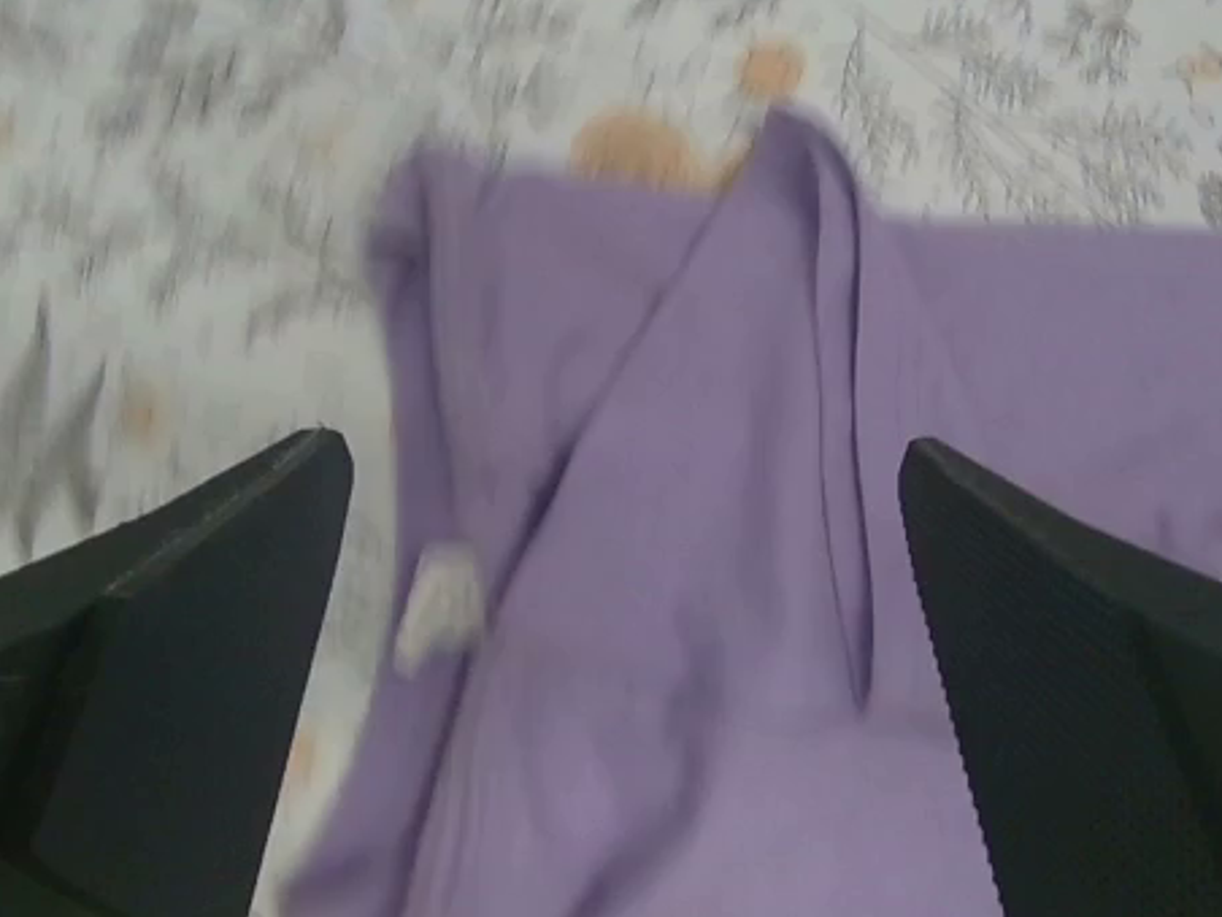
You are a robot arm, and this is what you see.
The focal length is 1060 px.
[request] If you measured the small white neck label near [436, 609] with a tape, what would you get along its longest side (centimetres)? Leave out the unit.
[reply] 3.3
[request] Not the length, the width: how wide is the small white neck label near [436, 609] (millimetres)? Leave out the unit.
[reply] 23
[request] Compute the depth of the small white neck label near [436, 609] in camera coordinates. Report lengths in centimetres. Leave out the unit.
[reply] 30.5
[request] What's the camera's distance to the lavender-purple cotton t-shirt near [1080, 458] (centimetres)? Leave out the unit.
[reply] 32.5
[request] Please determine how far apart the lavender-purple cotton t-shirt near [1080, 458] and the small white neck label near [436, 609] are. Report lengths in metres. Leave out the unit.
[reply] 0.199
